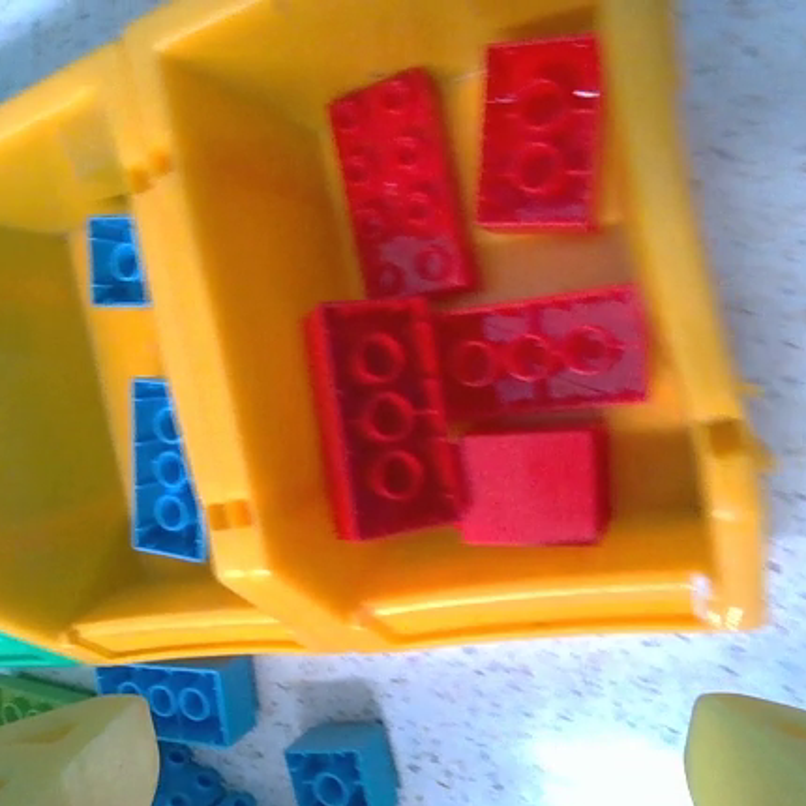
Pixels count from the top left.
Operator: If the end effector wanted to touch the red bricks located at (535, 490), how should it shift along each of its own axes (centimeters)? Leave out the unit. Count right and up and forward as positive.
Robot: (3.3, -2.4, 10.7)
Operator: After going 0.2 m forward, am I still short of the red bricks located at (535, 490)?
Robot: no
